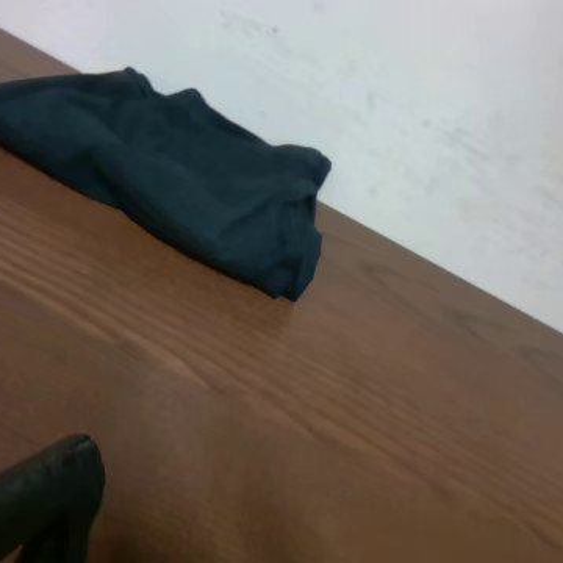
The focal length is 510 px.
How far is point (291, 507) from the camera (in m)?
0.274
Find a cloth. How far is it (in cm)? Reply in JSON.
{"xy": [139, 147], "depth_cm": 40.8}
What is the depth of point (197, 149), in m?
0.480
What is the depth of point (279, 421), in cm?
31.7
